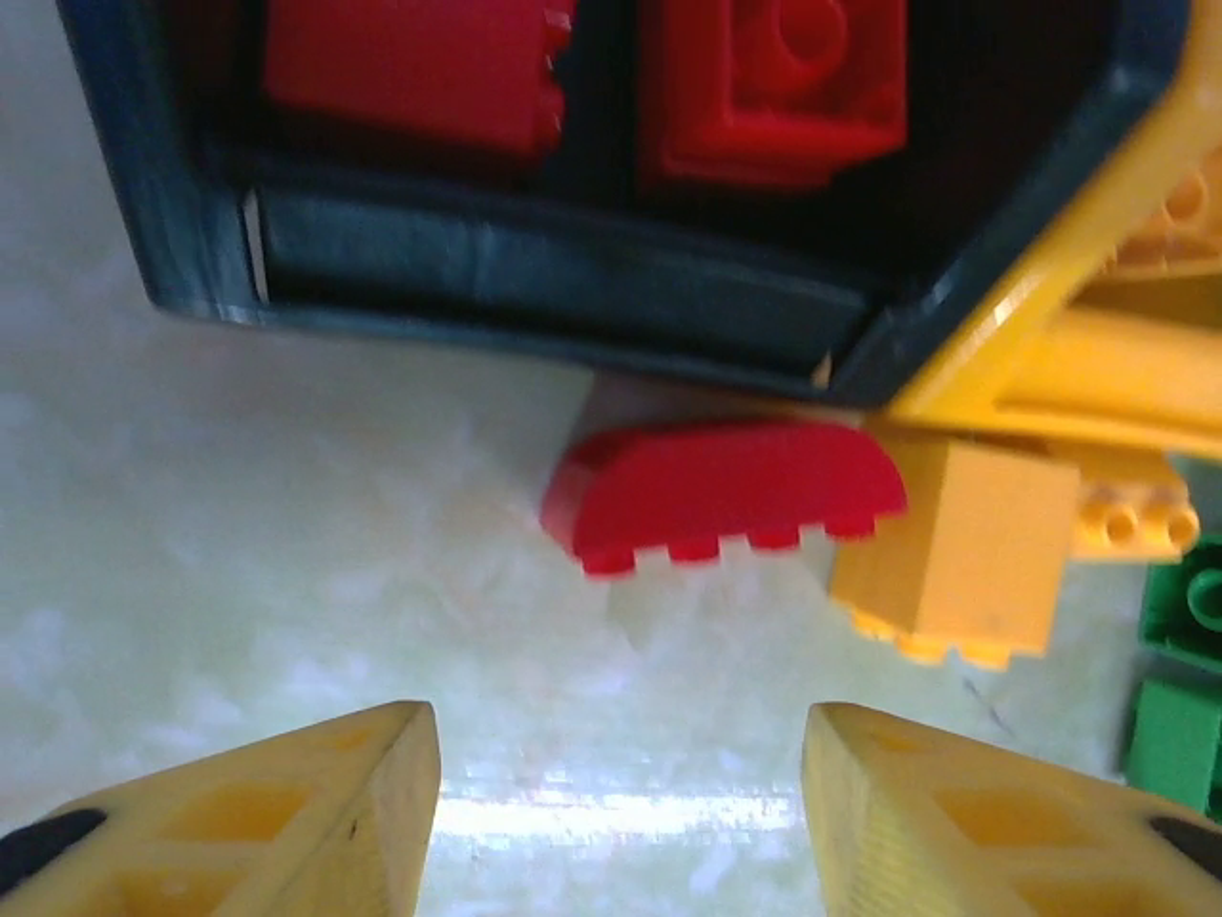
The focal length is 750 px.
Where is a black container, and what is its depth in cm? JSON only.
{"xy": [739, 295], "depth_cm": 11.5}
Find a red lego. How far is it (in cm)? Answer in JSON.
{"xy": [680, 488], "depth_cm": 12.5}
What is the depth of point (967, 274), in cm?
10.9
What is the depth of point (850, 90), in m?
0.113
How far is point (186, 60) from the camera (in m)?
0.082
